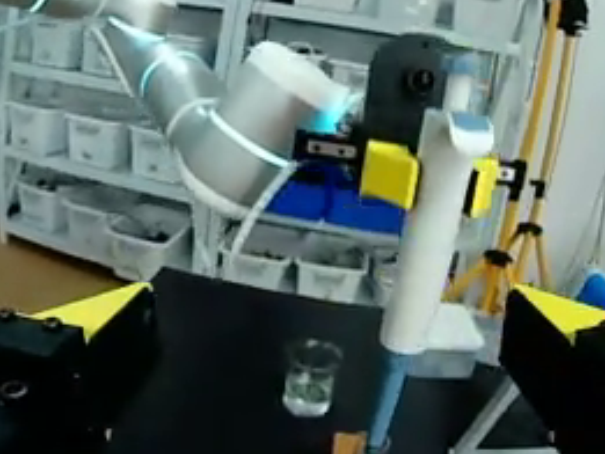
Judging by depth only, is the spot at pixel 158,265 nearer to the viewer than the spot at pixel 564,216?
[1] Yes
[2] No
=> 1
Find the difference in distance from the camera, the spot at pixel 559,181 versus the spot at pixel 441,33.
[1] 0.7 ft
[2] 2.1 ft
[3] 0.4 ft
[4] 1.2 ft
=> 2
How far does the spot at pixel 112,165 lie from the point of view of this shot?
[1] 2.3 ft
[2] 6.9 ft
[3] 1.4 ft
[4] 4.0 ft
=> 2
